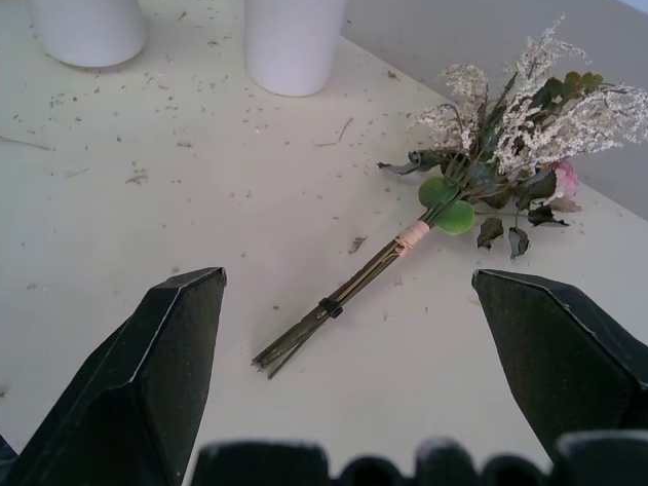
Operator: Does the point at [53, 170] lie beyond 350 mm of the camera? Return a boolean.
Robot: False
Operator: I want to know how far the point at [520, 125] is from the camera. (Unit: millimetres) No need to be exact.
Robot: It's about 270 mm away.
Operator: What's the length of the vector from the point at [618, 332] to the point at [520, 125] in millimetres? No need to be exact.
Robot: My estimate is 238 mm.
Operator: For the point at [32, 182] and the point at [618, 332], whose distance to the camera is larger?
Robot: The point at [32, 182] is further.
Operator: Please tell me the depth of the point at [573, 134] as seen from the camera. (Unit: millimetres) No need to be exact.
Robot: The point at [573, 134] sits about 260 mm away.
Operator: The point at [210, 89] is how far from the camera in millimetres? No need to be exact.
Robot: Somewhere near 341 mm.
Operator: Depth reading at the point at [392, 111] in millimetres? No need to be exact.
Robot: Depth: 376 mm.
